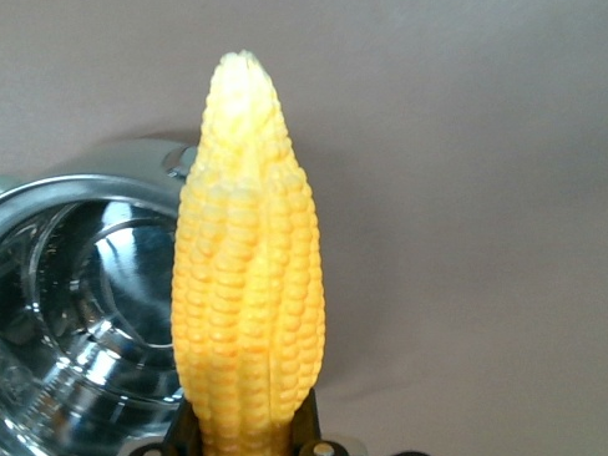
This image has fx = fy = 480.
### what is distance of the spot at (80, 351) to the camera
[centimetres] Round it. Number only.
37

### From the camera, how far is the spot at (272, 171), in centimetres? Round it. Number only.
12

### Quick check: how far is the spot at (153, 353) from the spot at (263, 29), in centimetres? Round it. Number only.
27

